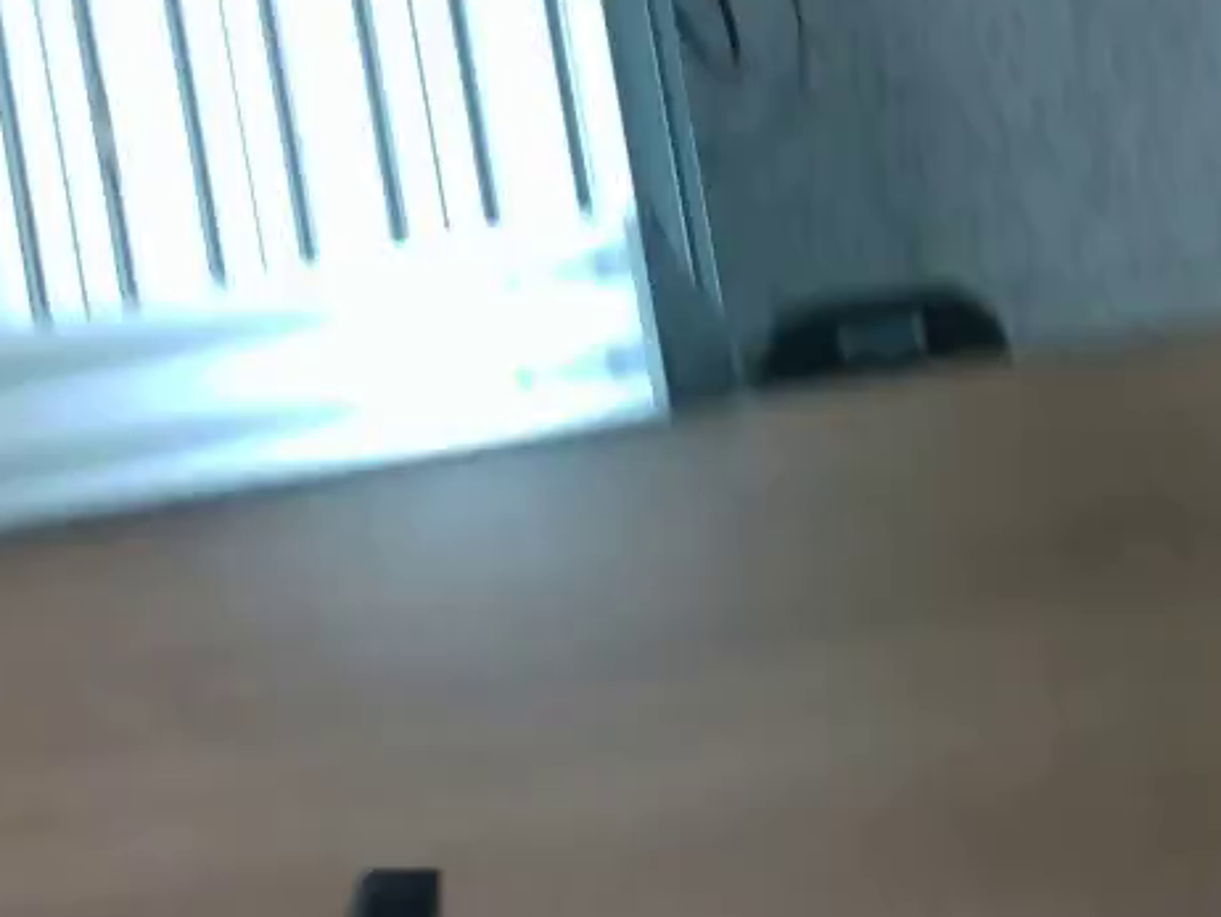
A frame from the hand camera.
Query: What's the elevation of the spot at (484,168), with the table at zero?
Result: It's 66 millimetres up.
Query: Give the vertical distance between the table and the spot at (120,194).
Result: Its height is 65 millimetres.
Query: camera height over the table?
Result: The camera is at 554 millimetres.
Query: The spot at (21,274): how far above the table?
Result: Its height is 63 millimetres.
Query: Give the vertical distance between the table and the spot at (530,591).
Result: It's 0 millimetres up.
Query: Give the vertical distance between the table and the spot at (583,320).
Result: Its height is 70 millimetres.
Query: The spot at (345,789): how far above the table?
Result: It's 0 millimetres up.
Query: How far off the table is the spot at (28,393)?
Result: It's 64 millimetres up.
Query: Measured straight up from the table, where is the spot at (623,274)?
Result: Its height is 71 millimetres.
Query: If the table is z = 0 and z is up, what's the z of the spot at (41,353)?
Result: It's 68 millimetres up.
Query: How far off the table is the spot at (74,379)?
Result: It's 65 millimetres up.
